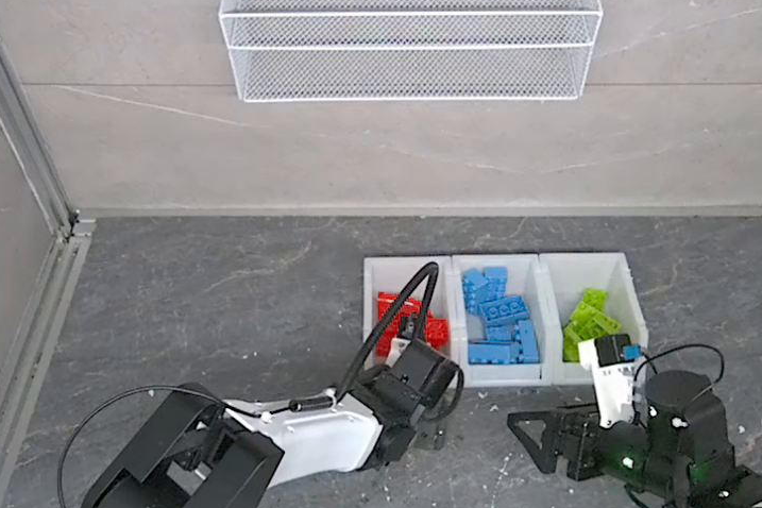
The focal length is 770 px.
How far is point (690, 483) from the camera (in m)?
0.684
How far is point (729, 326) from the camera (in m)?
1.098
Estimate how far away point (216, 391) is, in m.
1.033
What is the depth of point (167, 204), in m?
1.261
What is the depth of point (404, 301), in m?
0.762
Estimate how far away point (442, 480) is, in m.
0.946
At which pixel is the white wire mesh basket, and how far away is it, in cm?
(461, 11), 93.9 cm
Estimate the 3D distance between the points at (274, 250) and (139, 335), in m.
0.236
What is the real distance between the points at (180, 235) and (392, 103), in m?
0.392
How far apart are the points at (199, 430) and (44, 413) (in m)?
0.543
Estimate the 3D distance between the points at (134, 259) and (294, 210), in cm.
26.0
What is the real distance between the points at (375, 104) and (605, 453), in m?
0.601
